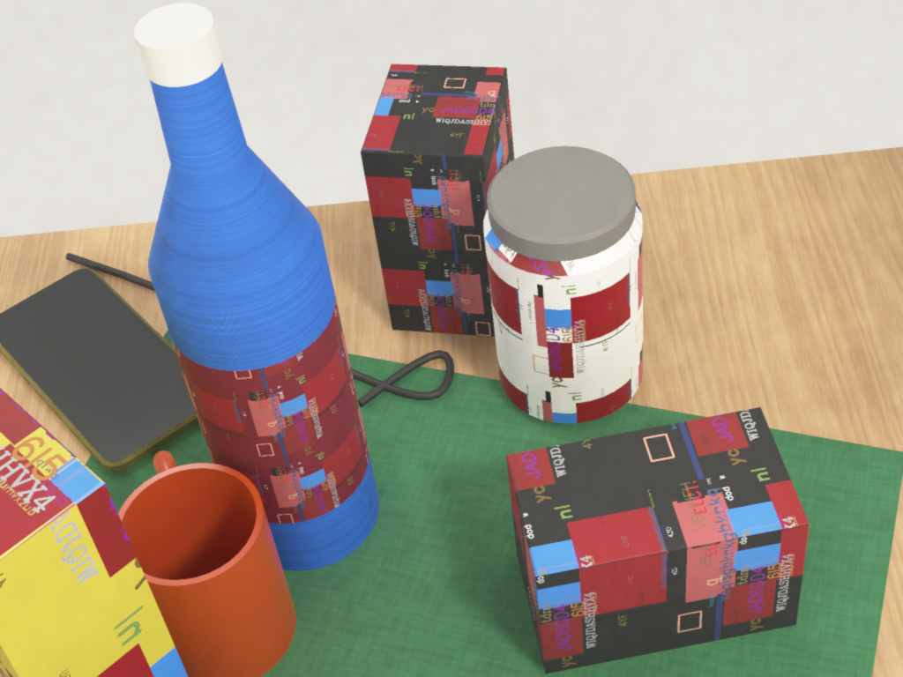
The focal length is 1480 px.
Taking depth into account, the phone at pixel (99, 368) and the bottle at pixel (252, 307) are 26.5 centimetres apart.
As for the jar at pixel (566, 283) and the bottle at pixel (252, 307), the farther away is the jar.
From the viewpoint of this photo, the spot at pixel (797, 422) is 78.2 centimetres away.
Of the spot at pixel (276, 88) and the phone at pixel (99, 368), the more distant from the viewpoint is the spot at pixel (276, 88).
The mug at pixel (197, 540) lies at roughly 72.4 centimetres from the camera.
Of the spot at pixel (815, 184) and the spot at pixel (216, 559), the camera is closer to the spot at pixel (216, 559).
The z-distance from the camera to the spot at pixel (161, 46) is 54.7 centimetres.
The depth of the spot at pixel (459, 241) is 79.6 centimetres.
